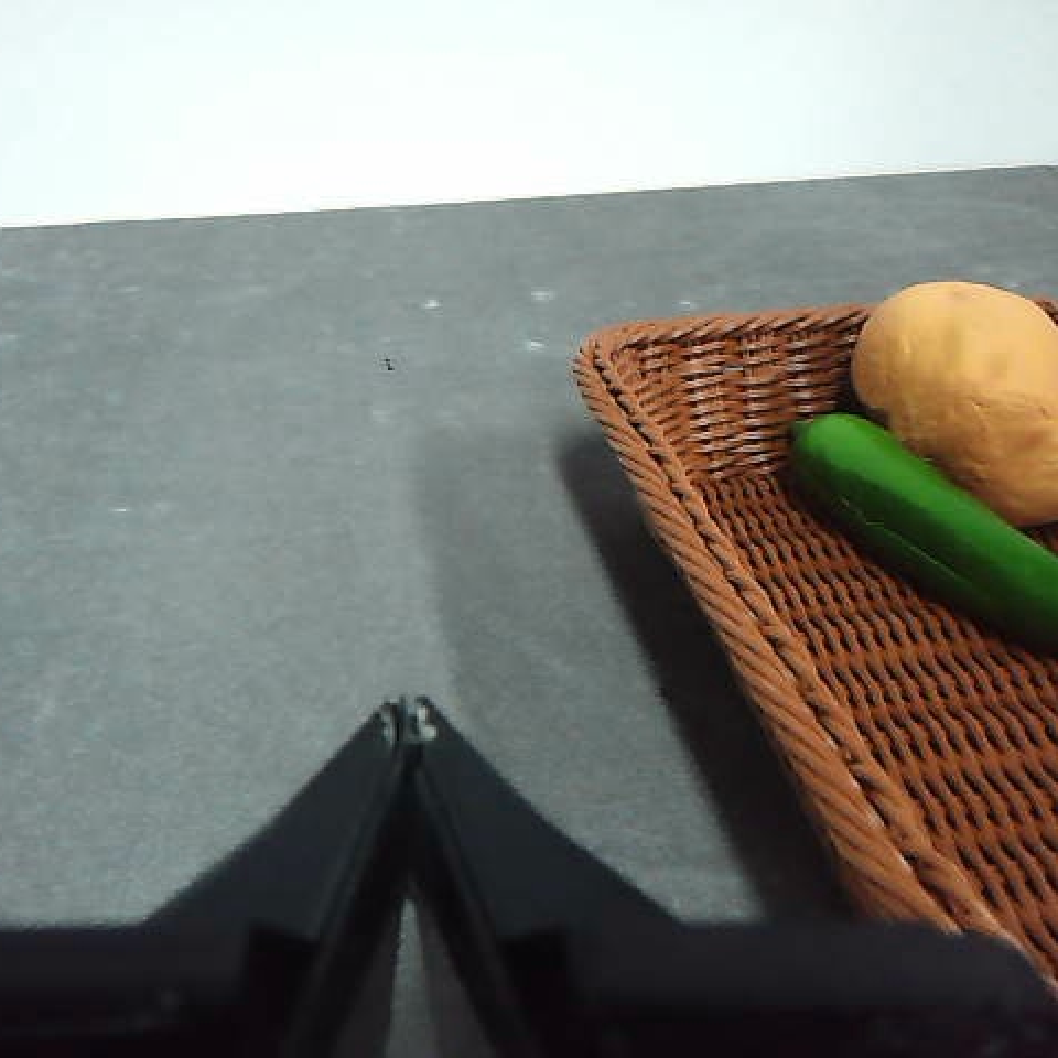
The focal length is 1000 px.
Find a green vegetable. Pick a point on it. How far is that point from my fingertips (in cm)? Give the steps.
Where the fingertips would meet: pixel (415, 770), depth ≈ 12.3 cm
Green vegetable: pixel (944, 532), depth ≈ 30.4 cm
Forward = object depth − fingertip depth = 30.4 − 12.3 = 18.1 cm
Right of the fingertips ≈ 16.1 cm
Down from the fingertips ≈ -2.9 cm
Total distance = √(forward² + right² + down²) = √(18.1² + 16.1² + (-2.9)²) = 24.4 cm
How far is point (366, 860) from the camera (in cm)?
9.3
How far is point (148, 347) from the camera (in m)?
0.54
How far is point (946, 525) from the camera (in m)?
0.30
